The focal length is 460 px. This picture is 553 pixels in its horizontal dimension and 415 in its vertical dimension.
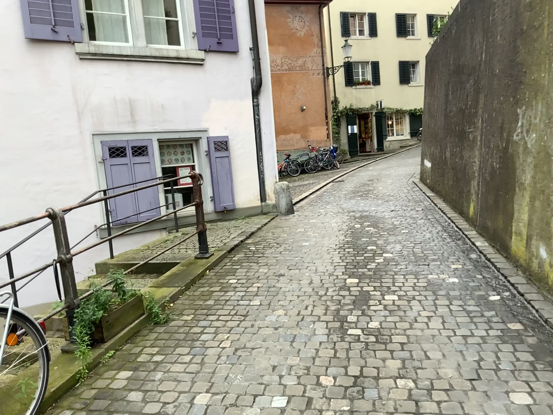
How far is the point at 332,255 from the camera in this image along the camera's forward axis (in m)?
4.83

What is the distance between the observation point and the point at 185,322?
342 centimetres

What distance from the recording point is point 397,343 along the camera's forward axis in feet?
9.32

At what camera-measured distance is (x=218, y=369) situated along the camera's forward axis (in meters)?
2.71

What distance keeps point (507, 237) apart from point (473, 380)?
7.56ft

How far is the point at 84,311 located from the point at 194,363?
2.64 ft

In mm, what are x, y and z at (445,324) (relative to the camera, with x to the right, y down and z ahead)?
(1162, 781, 3055)

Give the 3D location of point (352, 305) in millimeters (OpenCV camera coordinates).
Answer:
(616, 744, 3494)

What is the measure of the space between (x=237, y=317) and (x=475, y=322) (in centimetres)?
167

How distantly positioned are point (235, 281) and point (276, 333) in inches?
47.1

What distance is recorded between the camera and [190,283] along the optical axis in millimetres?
4246

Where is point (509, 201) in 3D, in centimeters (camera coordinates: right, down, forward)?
(223, -6, 427)

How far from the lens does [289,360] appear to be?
274 cm

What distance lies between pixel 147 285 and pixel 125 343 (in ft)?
2.63

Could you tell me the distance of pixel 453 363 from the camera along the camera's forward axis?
8.43 ft

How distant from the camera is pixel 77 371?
2.69 meters

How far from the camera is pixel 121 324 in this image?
3227 millimetres

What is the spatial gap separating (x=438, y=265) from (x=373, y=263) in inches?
23.2
